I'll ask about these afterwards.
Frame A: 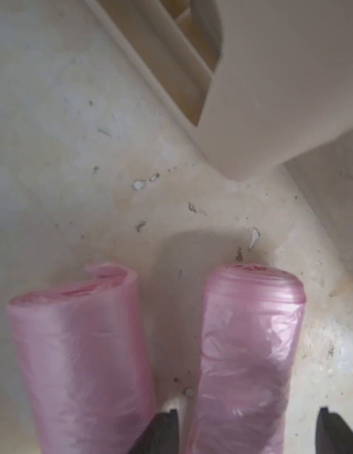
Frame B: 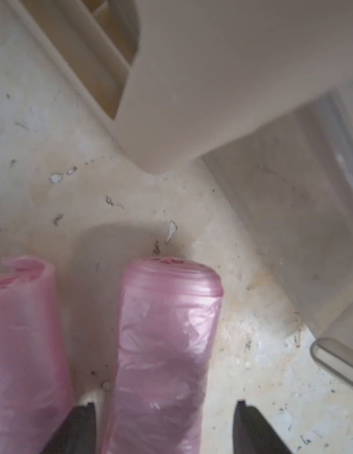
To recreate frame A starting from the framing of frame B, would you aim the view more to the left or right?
Left

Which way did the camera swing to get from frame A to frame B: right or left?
Right

